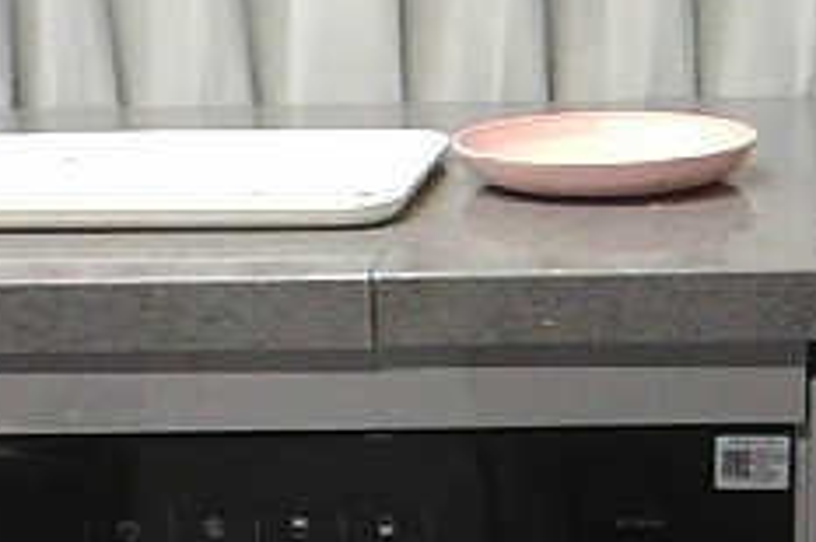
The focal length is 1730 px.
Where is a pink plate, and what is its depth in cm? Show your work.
Position in the image: (520, 162)
Opposite edges: (460, 155), (747, 155)
Apparent size = 747 - 460 = 287 px
Physical size ≈ 17.9 cm
Distance from the camera = focal length × physical size / apparent size = 1730 × 17.9 / 287 = 107.9 cm
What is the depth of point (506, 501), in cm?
94.9
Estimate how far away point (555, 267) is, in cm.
91.2
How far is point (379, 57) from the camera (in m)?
1.509
